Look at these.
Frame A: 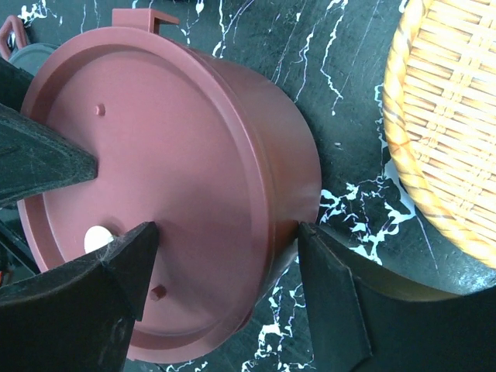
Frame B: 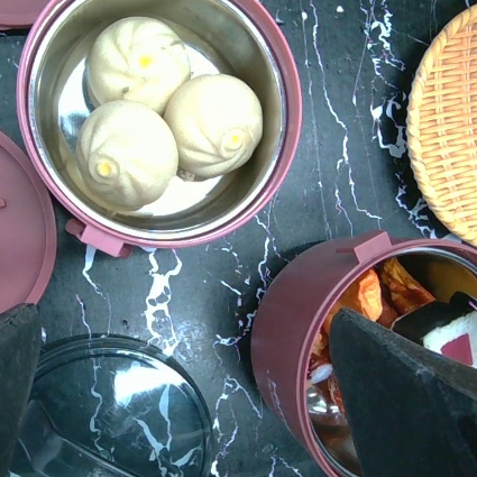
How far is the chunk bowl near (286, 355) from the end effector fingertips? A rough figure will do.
roughly 0.12 m
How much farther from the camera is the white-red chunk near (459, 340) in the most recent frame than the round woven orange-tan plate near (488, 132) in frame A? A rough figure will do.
0.11 m
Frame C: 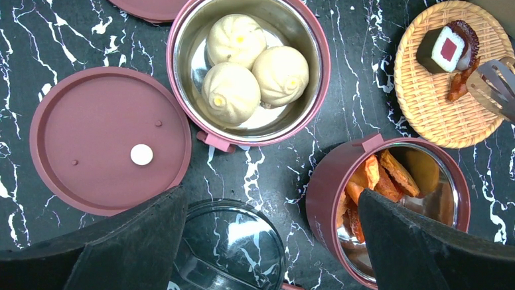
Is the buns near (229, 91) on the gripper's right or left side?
left
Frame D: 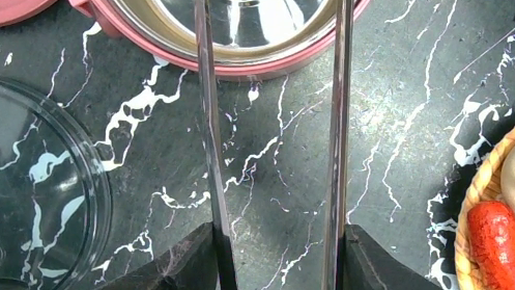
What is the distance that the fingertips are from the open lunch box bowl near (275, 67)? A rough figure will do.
roughly 0.09 m
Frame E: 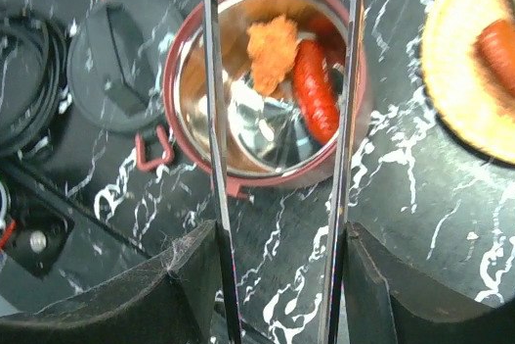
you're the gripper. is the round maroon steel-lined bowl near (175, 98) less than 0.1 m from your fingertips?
nope
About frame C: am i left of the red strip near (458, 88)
yep
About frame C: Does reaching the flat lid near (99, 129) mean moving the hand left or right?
left
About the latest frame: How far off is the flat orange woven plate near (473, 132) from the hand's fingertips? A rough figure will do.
roughly 0.22 m
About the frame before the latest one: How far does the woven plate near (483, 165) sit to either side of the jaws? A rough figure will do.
right 0.11 m
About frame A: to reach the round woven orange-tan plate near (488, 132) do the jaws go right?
yep
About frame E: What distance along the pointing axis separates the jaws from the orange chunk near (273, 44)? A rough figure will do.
roughly 0.21 m
